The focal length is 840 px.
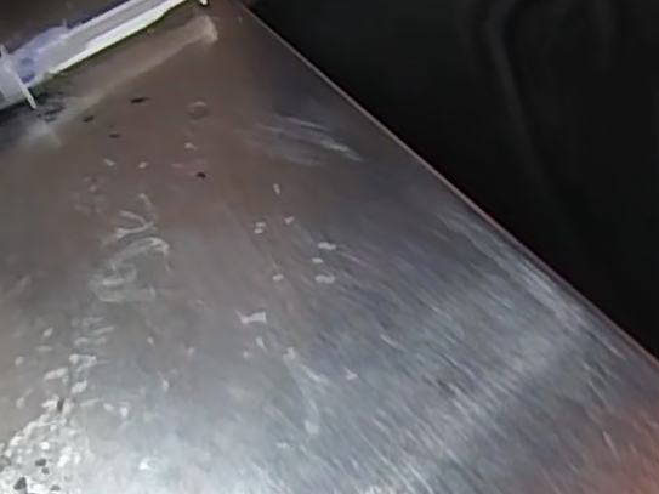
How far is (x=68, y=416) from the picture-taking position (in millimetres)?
250

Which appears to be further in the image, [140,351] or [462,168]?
[462,168]

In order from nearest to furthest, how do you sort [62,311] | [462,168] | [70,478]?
[70,478] < [62,311] < [462,168]

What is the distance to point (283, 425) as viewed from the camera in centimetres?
23.8

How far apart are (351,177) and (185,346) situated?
0.077 metres

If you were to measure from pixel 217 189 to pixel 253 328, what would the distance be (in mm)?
54

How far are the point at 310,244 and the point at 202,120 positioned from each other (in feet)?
0.222

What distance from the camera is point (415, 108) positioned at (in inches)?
14.82

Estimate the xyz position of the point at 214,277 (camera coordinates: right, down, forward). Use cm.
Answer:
(-3.6, 0.9, 26.6)

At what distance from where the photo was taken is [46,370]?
0.259m

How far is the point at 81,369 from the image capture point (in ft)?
0.846

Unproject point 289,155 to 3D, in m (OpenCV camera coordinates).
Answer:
(-0.014, -0.032, 0.288)

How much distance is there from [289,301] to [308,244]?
2.0 cm

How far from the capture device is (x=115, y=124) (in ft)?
0.990

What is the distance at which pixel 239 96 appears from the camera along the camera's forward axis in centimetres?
30.2

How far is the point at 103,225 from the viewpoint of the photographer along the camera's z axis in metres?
0.281

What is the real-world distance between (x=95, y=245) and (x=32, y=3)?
12.2cm

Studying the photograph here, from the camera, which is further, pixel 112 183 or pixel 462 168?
pixel 462 168

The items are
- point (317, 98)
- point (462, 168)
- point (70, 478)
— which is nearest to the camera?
point (70, 478)

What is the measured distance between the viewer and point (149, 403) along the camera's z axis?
24.8 centimetres

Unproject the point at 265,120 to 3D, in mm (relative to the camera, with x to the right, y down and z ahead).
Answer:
(-23, -45, 296)

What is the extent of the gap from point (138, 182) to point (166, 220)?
0.019m

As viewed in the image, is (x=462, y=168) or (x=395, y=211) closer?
(x=395, y=211)
